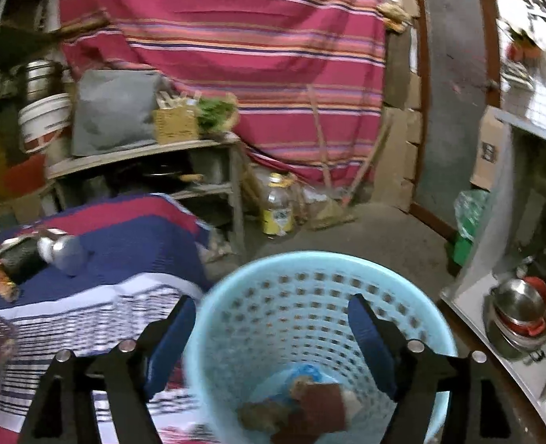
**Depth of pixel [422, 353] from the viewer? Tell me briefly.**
That's 6.3 cm.

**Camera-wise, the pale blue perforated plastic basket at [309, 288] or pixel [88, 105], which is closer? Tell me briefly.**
Closer: the pale blue perforated plastic basket at [309, 288]

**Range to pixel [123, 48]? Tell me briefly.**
Somewhere near 78.5 cm.

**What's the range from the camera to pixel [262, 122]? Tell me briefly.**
Somewhere near 123.3 cm.

